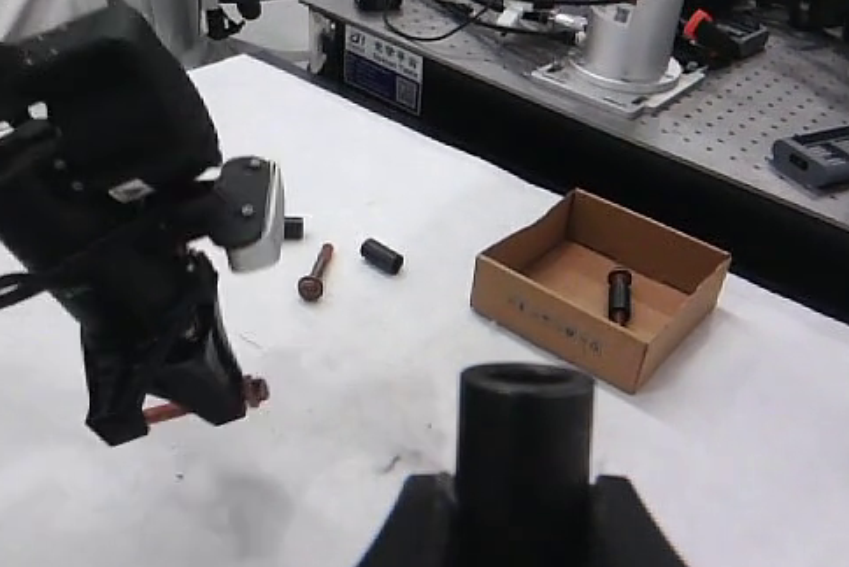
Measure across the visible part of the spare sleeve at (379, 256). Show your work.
Physical size: about 3.9 cm
Edges: (361, 244), (399, 269)
Size in the image = sqrt((399 - 361)^2 + (269 - 244)^2) = 45 px
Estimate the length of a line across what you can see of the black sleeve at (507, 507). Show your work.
Physical size: about 1.8 cm
Edges: (455, 504), (590, 513)
Size in the image = sqrt((590 - 455)^2 + (513 - 504)^2) = 135 px
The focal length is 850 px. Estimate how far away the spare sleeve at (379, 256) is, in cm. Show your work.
Depth = focal length * physical size / size in the image = 850 * 3.9 / 45 = 73.7 cm
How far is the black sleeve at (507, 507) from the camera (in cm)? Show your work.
Depth = focal length * physical size / size in the image = 850 * 1.8 / 135 = 11.3 cm
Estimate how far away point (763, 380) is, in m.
0.650
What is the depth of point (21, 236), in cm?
37.2
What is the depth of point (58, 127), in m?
0.363
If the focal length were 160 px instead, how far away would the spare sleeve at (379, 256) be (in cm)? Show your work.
Depth = focal length * physical size / size in the image = 160 * 3.9 / 45 = 13.9 cm
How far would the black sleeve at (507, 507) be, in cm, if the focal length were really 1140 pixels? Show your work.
Depth = focal length * physical size / size in the image = 1140 * 1.8 / 135 = 15.2 cm
